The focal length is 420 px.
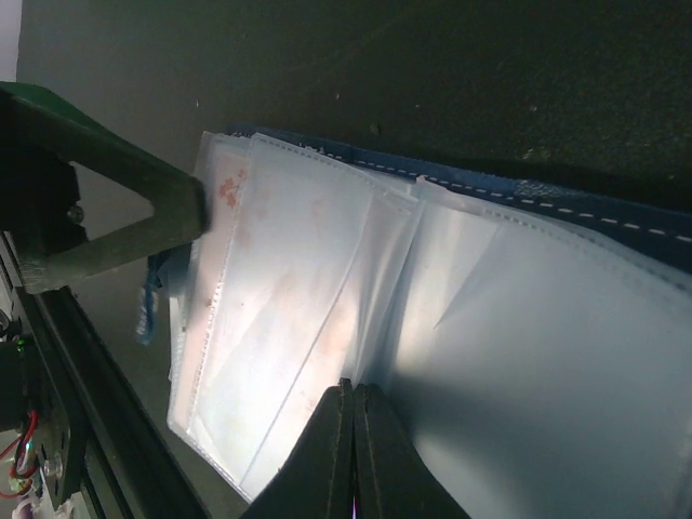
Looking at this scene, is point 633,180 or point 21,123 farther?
point 21,123

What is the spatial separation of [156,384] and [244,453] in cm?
8.8

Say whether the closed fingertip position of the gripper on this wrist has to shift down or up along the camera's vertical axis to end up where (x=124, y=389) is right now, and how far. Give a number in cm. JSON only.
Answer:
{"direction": "down", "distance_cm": 3.5}

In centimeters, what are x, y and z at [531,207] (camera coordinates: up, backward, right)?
(0.9, -7.4, 3.3)

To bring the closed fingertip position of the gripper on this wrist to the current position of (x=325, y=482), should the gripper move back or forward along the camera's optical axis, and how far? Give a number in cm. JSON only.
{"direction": "back", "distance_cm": 4.0}

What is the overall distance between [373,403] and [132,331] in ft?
0.554

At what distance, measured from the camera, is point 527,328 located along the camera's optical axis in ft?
0.234

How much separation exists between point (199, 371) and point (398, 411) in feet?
0.219

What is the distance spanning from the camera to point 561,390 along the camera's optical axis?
0.224 feet

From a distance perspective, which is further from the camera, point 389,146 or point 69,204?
point 69,204

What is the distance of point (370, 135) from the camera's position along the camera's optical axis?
0.102 m

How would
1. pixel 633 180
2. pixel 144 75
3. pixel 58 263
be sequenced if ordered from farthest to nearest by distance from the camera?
pixel 144 75
pixel 58 263
pixel 633 180

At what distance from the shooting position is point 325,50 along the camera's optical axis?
0.113 m

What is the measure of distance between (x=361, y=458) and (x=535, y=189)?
54 millimetres

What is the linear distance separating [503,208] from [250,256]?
0.064 meters

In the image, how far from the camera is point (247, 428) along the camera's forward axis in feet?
0.385

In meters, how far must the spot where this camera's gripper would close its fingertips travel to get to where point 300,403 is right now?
0.015

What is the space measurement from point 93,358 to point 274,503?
25.1 cm

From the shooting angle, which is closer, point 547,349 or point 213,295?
point 547,349

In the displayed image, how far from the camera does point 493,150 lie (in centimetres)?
8.0

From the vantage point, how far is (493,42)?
80 mm

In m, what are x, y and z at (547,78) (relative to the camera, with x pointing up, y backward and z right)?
(0.032, -0.074, 0.036)

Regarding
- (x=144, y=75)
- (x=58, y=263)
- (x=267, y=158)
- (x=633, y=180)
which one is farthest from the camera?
(x=144, y=75)

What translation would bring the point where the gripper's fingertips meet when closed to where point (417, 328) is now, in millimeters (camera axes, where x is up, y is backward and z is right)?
(20, 10, 13)

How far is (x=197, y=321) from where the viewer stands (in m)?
0.126

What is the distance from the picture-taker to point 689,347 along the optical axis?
5.8 centimetres

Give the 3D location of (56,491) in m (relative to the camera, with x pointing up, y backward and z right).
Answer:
(-0.142, -0.258, -0.176)
